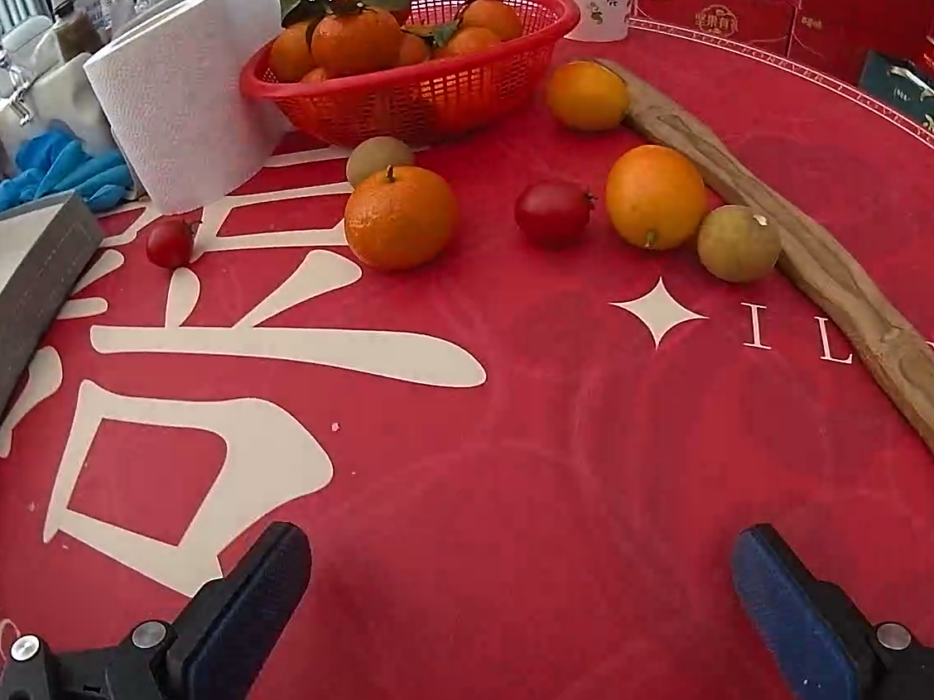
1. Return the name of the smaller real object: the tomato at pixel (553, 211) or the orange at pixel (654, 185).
tomato
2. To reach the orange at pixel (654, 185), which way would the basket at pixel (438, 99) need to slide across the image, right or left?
right
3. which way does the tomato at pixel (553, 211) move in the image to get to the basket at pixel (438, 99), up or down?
up
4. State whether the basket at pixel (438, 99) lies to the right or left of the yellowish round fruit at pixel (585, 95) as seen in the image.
left
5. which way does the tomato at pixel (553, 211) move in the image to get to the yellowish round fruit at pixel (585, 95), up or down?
up
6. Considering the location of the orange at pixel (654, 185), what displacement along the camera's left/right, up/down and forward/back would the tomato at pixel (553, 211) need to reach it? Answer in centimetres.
right: 3.1, up: 0.6, back: 1.2
